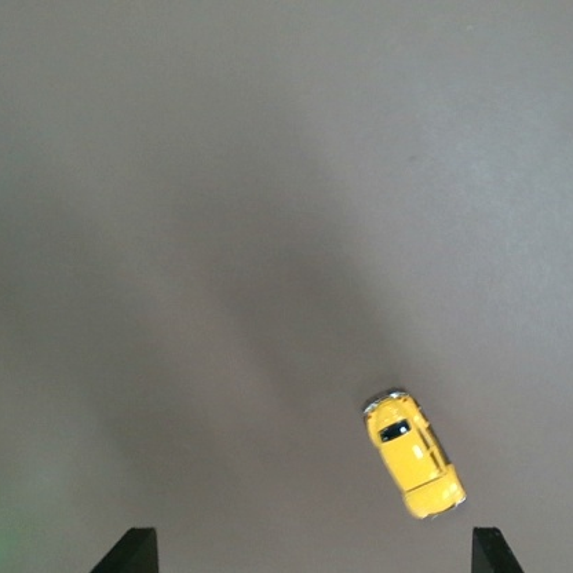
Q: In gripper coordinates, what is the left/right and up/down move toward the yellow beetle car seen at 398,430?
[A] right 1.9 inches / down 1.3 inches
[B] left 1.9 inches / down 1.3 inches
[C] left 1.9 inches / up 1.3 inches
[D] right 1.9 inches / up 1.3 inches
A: [A]
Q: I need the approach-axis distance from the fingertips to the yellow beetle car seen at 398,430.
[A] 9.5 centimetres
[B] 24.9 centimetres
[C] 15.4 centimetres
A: [B]
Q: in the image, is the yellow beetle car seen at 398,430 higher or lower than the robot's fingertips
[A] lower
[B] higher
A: [B]
